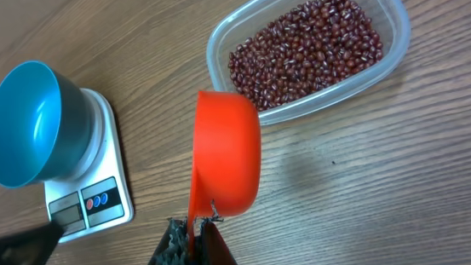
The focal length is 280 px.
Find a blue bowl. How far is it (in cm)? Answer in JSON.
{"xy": [37, 130], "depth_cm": 42.7}
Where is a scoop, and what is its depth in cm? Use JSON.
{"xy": [232, 141], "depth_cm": 9.1}
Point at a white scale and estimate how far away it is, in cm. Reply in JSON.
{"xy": [87, 196], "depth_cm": 39.0}
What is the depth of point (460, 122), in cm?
23.2
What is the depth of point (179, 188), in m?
0.35
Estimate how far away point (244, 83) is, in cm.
28.3
